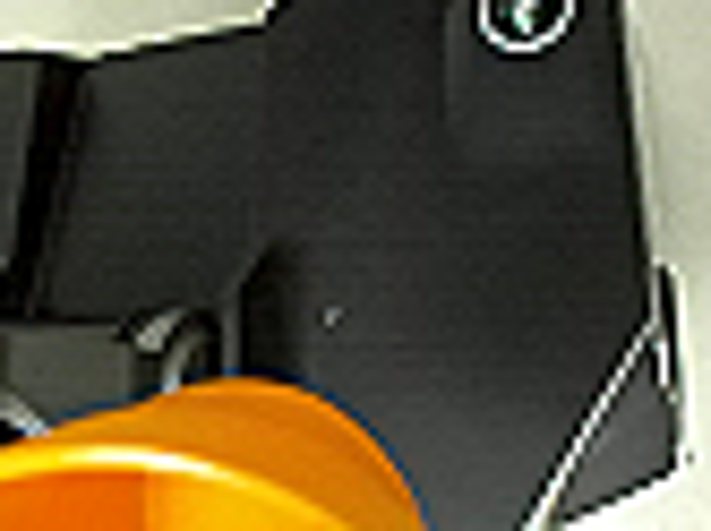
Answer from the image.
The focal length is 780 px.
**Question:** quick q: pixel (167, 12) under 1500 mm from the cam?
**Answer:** Yes

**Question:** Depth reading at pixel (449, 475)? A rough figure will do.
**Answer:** 407 mm

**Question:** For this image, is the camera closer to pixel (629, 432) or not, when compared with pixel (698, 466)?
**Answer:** Yes

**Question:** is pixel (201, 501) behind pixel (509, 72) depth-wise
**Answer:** No

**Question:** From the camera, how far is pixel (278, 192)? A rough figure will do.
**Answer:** 483 mm

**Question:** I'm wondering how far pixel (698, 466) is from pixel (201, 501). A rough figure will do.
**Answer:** 598 mm

